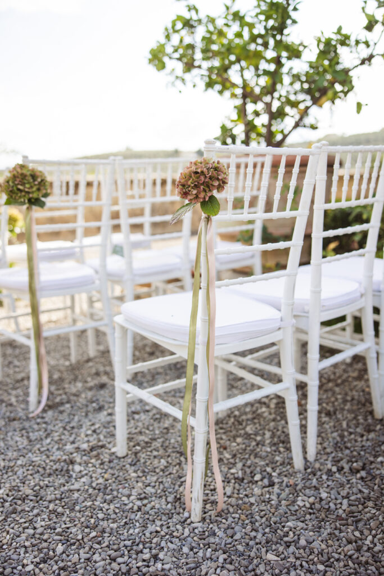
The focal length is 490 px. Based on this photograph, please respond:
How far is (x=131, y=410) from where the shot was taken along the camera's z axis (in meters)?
2.12

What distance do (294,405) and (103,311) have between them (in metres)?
1.15

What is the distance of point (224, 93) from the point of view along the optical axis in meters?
3.26

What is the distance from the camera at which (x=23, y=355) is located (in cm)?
288

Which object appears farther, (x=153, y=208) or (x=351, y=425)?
(x=153, y=208)

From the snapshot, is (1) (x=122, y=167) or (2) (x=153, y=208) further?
(2) (x=153, y=208)

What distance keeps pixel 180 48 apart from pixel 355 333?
2.04 metres

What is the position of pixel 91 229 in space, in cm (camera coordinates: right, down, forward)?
(-112, -66, 554)

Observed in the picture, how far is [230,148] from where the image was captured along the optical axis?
4.06 ft

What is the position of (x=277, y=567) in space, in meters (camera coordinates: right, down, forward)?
(0.21, 0.69, 1.22)

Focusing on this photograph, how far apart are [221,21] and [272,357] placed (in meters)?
2.06

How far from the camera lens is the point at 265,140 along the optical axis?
3.38 metres

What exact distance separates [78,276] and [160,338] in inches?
32.9

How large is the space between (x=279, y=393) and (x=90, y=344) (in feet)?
4.69

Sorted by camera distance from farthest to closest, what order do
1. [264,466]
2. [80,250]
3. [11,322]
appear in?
[11,322], [80,250], [264,466]

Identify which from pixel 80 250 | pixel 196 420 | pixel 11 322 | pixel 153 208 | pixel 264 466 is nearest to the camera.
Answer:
pixel 196 420

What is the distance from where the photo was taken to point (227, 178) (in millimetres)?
1285

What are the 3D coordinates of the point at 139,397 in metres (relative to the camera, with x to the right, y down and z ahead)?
(-0.18, 0.36, 1.64)

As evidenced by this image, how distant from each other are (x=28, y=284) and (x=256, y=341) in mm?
1041

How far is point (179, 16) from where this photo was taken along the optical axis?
3.03 meters

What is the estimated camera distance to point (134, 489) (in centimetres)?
157

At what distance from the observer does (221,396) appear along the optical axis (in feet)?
6.77
